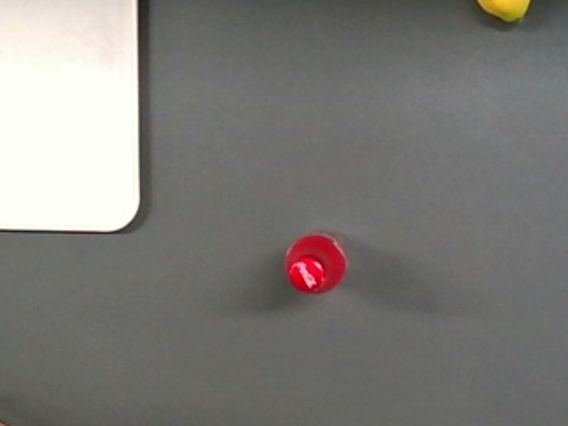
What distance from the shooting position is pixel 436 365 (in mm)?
679

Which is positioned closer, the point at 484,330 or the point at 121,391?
the point at 484,330

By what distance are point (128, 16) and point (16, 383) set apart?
40.5 cm

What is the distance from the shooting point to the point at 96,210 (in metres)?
0.71

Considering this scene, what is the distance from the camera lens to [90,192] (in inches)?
28.07

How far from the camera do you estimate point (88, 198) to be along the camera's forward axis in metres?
0.71

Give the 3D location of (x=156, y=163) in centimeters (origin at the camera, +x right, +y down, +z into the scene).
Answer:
(-13.0, -5.0, 70.6)

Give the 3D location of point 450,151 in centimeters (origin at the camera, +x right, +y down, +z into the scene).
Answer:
(16.6, -6.1, 67.3)

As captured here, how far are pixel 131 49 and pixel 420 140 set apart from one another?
0.996 ft

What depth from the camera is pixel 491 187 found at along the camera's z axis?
0.67m

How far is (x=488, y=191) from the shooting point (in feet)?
2.20

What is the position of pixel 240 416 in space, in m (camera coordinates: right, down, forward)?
(-0.046, 0.217, 0.704)

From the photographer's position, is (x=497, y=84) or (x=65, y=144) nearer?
(x=497, y=84)

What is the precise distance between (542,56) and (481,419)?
0.37m

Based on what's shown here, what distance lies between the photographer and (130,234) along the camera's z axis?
71.1cm

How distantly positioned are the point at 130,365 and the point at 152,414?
0.191ft

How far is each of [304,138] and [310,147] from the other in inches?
0.40

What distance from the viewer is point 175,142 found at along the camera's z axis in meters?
0.70

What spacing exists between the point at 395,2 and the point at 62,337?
48.8 cm

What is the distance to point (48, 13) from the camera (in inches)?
28.05
